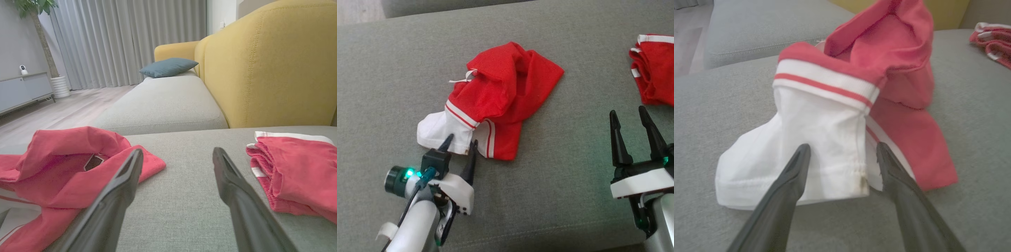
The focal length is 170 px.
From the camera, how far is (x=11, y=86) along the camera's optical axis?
2190mm

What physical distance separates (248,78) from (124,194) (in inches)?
20.95

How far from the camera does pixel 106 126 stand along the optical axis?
0.658m

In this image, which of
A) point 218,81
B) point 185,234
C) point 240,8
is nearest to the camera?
point 185,234

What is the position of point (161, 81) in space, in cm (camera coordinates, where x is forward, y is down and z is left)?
(130.8, -32.3, 4.9)

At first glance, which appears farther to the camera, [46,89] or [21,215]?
[46,89]

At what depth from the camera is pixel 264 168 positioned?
220 mm

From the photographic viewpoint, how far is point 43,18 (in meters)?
3.311

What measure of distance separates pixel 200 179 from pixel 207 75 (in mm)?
1150

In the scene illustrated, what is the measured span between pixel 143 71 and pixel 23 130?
137.7 centimetres

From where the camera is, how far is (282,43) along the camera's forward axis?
449mm

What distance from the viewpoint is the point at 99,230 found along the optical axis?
0.197 ft

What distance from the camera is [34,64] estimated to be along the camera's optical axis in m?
3.019

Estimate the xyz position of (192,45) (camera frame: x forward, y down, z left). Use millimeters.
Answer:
(2634, -1187, -358)

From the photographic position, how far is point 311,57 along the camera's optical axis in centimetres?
44.8

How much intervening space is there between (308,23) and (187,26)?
3.312m

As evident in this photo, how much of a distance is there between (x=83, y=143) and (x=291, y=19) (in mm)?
557

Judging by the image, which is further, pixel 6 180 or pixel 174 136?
pixel 174 136

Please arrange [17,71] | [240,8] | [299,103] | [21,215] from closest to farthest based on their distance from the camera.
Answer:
[21,215], [299,103], [240,8], [17,71]

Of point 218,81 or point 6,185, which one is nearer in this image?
point 6,185

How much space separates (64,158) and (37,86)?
3.002 m

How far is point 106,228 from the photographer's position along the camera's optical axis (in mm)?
62

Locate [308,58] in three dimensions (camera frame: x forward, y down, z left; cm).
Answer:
(44.9, -18.2, -37.3)
